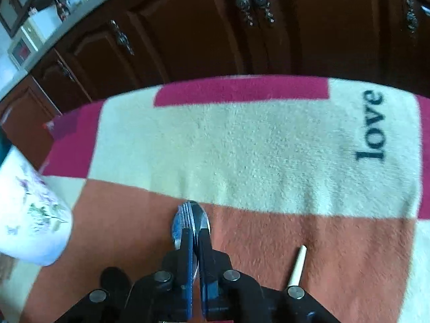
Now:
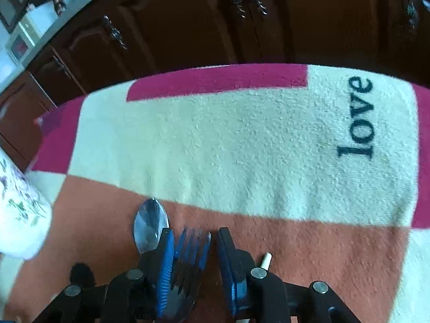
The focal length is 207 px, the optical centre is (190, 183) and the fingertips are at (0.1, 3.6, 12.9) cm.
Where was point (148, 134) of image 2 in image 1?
[179, 140]
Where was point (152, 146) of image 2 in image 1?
[184, 151]
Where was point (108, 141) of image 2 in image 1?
[133, 145]
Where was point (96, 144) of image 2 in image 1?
[120, 149]
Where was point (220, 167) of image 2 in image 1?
[254, 171]
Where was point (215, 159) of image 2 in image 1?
[249, 164]
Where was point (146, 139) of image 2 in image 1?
[176, 144]
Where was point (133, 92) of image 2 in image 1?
[161, 98]
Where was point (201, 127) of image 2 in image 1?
[234, 134]
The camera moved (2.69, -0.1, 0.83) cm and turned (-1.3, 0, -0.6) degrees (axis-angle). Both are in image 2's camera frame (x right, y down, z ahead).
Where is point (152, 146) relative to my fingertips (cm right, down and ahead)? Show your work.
Match in image 1: (184, 151)
Lens distortion: small
Corrected for the turn = (184, 151) rotated by (1.3, 0, 0.6) degrees = (184, 146)
Disparity in x = 184 - 152 = 32 px
Pixels from centre = 184 - 190 = -6 px
Depth = (focal length · move right - pixels from centre · move ahead) / disparity = (207 · 2.69 - (-6) · 0.83) / 32 = (556.83 - (-4.98)) / 32 = 561.81 / 32 = 17.6 cm
Right of the camera ≈ -3.3 cm
Down from the camera ≈ -3.3 cm
Offset = (right, down, depth) - fingertips = (-3.3, -3.3, 17.6) - (0.1, 3.6, 12.9) = (-3.4, -6.9, 4.7) cm
Between the fingers? no
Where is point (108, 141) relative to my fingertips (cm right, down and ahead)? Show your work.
Match in image 1: (133, 145)
Lens distortion: too large to triangulate
Estimated depth ≈ 19.8 cm
Right of the camera ≈ -8.5 cm
Down from the camera ≈ -4.4 cm
Offset = (right, down, depth) - fingertips = (-8.5, -4.4, 19.8) - (0.1, 3.6, 12.9) = (-8.6, -8.0, 6.9) cm
Between the fingers? no
